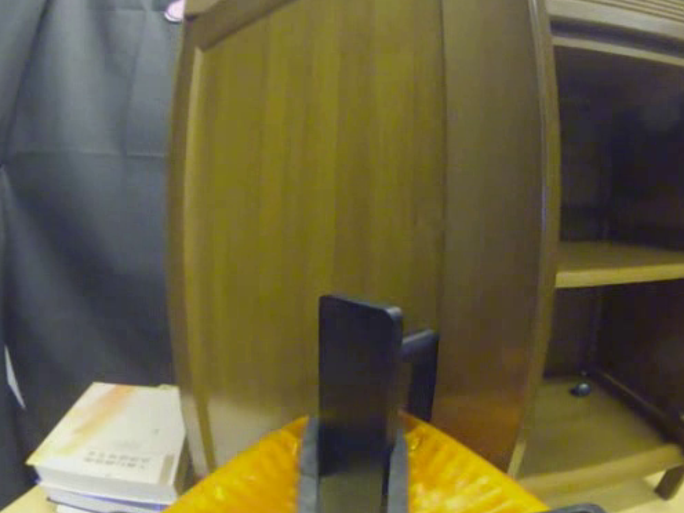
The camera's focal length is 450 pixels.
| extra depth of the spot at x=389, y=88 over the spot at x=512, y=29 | 5 cm. |
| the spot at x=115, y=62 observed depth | 90 cm. |
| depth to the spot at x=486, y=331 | 15 cm. |
